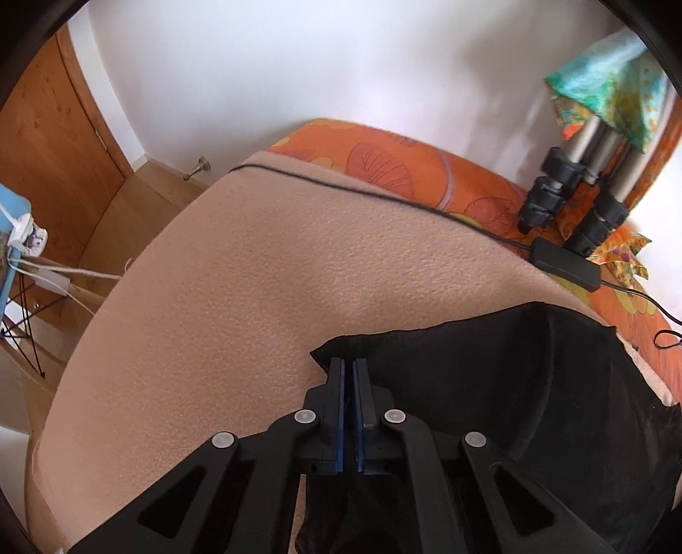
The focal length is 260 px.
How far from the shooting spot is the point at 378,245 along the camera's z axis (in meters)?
0.166

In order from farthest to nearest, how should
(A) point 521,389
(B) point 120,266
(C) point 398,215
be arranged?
(B) point 120,266 → (C) point 398,215 → (A) point 521,389

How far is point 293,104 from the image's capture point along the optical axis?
0.294 metres

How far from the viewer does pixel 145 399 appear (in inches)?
4.67

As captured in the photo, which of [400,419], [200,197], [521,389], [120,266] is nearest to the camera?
[400,419]

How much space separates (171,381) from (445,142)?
31.5 cm

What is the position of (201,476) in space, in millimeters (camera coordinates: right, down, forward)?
(-39, 51, 51)

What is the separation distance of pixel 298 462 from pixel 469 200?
216 millimetres

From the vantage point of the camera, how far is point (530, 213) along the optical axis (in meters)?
0.154

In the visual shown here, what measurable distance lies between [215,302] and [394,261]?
4.54 inches

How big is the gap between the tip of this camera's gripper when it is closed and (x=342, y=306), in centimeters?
3.3

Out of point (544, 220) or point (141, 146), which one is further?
point (141, 146)

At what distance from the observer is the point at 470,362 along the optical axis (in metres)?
0.126

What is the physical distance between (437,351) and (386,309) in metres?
0.037

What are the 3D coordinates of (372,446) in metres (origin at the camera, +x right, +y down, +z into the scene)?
(0.009, 0.046, 0.068)

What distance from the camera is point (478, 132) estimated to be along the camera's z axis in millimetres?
192

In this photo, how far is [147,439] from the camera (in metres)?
0.106

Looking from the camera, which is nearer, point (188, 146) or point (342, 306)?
point (342, 306)

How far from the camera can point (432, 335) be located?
134mm

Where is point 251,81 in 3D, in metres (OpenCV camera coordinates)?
(-0.143, -0.332, 0.289)

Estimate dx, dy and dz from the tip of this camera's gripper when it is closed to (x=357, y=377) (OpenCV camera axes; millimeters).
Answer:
(5, -2, -28)

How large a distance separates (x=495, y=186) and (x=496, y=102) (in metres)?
0.083

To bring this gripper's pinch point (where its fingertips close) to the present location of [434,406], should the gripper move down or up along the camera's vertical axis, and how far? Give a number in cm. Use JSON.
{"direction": "down", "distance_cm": 2.1}

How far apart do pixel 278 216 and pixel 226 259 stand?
0.162 feet

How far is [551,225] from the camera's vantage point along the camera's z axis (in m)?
0.176

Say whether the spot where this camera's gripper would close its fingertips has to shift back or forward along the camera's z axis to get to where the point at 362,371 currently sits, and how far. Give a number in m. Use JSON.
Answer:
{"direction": "back", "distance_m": 0.024}
